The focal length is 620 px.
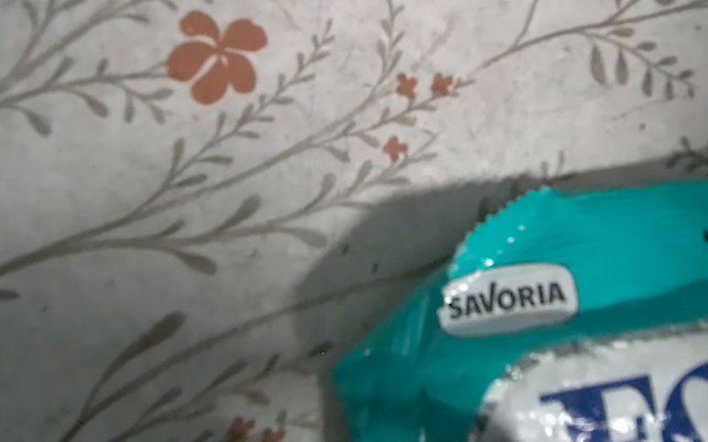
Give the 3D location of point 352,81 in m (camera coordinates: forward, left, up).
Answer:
(0.098, 0.000, 0.021)

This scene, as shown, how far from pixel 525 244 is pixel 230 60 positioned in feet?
0.175

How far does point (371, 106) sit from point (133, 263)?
0.043 m

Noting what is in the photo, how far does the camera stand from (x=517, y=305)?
98 mm

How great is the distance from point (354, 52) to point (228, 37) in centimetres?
2.0

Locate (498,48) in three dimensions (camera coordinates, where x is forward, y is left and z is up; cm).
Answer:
(10.4, -2.5, 2.8)

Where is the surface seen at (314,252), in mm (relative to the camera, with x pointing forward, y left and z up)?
(101, 6, -4)

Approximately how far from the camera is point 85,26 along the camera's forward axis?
0.281ft

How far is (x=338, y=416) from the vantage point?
0.107 m

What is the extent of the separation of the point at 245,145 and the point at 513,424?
5.6cm

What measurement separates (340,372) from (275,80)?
4.3cm

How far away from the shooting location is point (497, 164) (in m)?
0.107

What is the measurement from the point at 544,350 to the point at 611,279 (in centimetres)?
1.6

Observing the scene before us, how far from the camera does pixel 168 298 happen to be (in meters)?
0.095

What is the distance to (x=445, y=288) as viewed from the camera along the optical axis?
97 mm

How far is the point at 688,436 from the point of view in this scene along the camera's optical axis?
0.097 meters

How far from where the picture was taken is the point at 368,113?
9.9 cm

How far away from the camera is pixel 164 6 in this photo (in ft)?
0.289
